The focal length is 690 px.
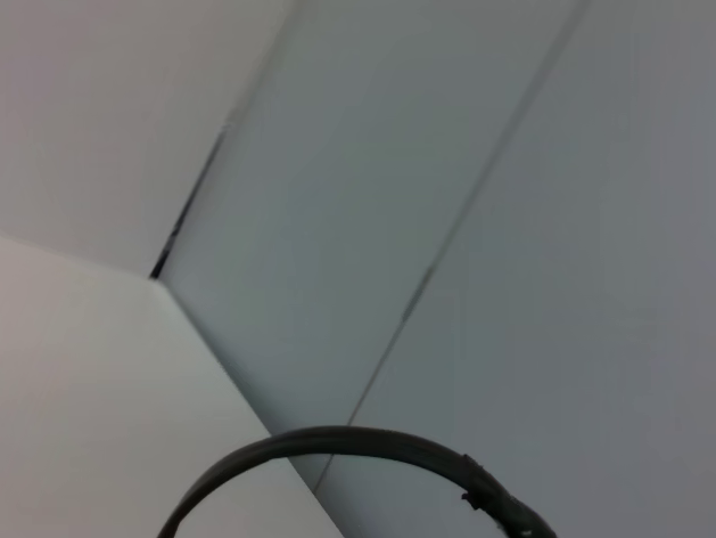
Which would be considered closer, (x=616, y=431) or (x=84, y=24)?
(x=616, y=431)

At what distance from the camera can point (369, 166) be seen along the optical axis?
24.13 inches

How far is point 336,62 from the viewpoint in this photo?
2.262 feet

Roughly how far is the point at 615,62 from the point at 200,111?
0.470 m

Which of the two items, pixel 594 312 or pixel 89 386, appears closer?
pixel 594 312

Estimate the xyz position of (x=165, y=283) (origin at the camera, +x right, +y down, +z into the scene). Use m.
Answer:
(-0.231, 0.017, 0.834)

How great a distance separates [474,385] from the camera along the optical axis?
473 millimetres

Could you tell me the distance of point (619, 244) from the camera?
1.377 ft

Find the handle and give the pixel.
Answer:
[338,442]

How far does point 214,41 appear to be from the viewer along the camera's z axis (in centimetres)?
74.8

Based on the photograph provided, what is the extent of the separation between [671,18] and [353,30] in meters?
0.326

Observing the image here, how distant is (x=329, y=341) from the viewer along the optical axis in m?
0.595

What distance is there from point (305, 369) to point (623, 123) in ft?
1.079

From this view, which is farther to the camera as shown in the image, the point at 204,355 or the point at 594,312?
the point at 204,355

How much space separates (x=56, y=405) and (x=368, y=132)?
33.9cm

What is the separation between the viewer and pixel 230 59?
766mm

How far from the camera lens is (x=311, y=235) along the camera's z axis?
650 millimetres

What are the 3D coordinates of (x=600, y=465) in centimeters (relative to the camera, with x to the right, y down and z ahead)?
(13.9, 11.3, 39.6)
